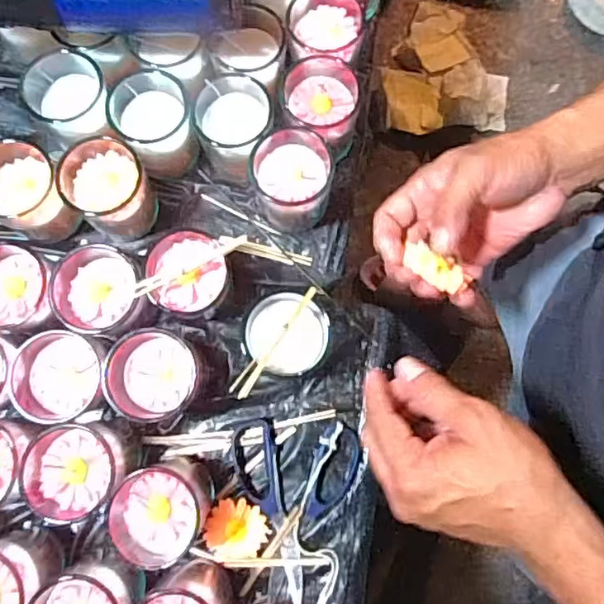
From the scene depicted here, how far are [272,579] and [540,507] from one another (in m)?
0.287

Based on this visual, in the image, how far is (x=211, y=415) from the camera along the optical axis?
0.545 meters

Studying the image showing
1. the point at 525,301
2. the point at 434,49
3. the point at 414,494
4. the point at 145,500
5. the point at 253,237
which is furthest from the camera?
the point at 434,49

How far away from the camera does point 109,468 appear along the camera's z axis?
1.539 ft

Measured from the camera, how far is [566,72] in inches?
54.32

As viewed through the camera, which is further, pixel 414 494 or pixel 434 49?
pixel 434 49

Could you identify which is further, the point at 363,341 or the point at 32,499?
the point at 363,341

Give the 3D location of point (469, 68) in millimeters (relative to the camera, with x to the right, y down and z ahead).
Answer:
(399, -557, 1333)

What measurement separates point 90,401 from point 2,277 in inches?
5.02

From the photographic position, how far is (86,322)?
1.571 ft

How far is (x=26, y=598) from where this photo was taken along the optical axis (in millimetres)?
458

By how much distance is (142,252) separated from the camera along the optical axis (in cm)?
56.5

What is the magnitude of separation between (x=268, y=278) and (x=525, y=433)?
0.292 meters

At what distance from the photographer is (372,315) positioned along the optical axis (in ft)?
1.847

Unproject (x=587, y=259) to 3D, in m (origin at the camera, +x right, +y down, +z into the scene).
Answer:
(0.253, -0.039, 0.513)

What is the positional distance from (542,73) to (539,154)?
1.181 m

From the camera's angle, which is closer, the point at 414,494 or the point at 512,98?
the point at 414,494

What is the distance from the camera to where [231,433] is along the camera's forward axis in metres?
0.537

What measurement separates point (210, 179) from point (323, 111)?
136 mm

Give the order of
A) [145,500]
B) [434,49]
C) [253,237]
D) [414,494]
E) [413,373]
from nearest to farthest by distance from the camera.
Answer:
[414,494] < [413,373] < [145,500] < [253,237] < [434,49]

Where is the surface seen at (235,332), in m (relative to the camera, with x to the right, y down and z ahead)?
(-0.063, 0.027, 0.550)

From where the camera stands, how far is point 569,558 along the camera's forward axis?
1.044 ft

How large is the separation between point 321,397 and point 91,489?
0.209m
